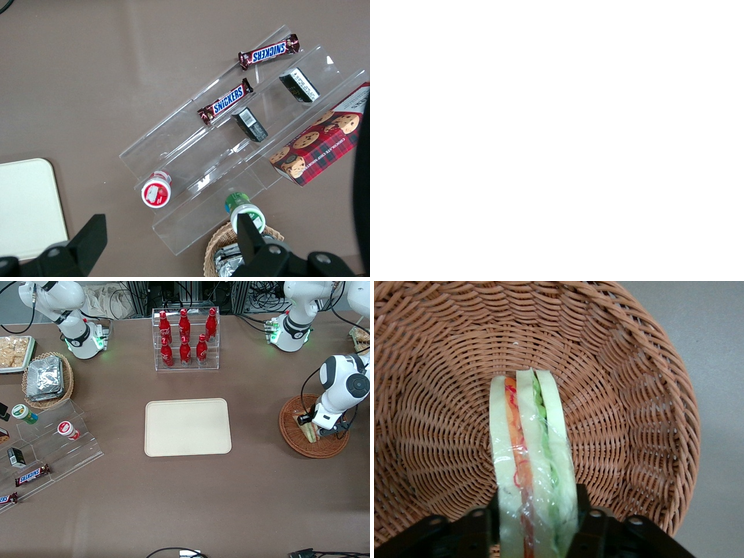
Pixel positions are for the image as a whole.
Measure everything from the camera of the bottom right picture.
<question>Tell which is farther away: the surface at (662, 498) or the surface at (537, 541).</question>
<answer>The surface at (662, 498)</answer>
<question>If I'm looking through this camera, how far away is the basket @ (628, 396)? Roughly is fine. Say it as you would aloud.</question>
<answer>Eighteen centimetres</answer>
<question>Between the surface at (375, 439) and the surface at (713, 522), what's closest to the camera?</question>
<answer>The surface at (375, 439)</answer>
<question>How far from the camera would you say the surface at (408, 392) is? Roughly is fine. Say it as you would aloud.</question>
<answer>Twenty centimetres</answer>
